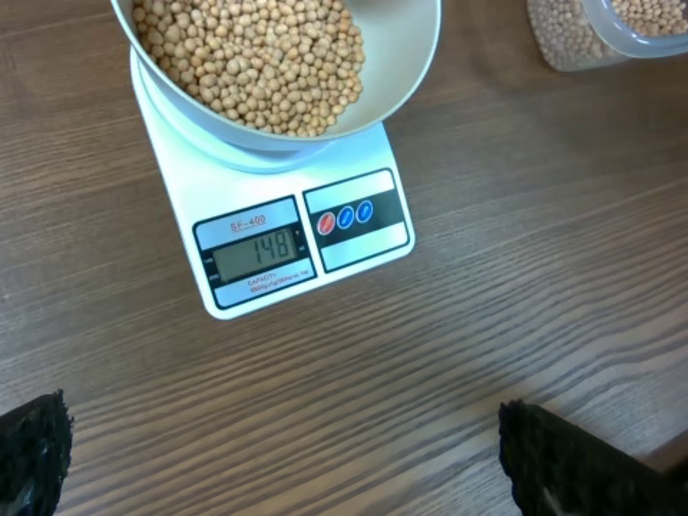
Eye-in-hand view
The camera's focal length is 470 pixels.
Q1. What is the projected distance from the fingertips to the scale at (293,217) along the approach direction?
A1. 0.209 m or so.

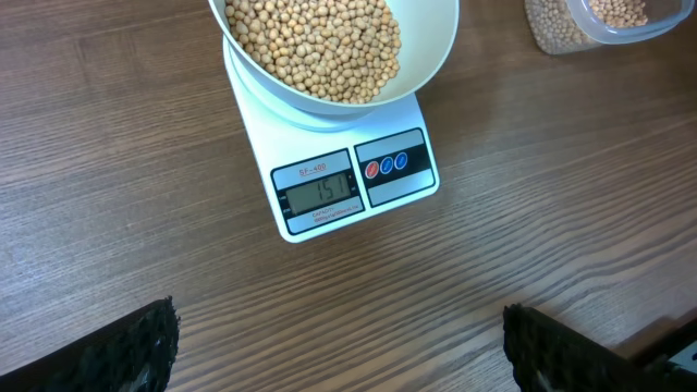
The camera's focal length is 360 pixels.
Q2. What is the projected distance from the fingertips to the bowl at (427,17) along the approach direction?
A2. 0.232 m or so.

